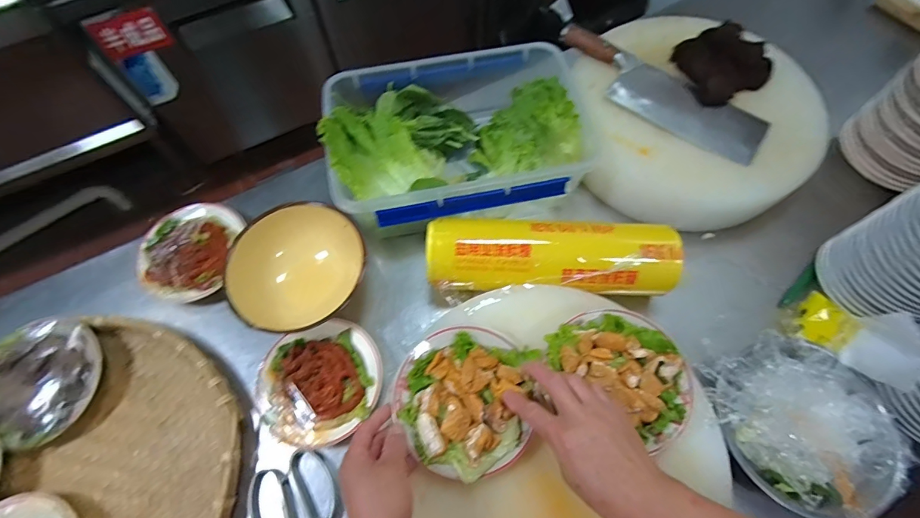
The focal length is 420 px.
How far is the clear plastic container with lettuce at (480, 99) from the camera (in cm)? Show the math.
Edge pixels: (324, 163), (591, 123)
Actual size ≈ 40.5 cm
Size in the image = √((591 − 324)² + (163 − 123)²) = 270 px
Distance = focal length × actual size / size in the image = 420 × 40.5 / 270 = 63.0 cm
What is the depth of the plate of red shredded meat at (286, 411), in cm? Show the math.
Edge pixels: (326, 320), (325, 447)
Actual size ≈ 16.1 cm
Size in the image = √((326 − 325)² + (447 − 320)²) = 127 px
Distance = focal length × actual size / size in the image = 420 × 16.1 / 127 = 53.2 cm
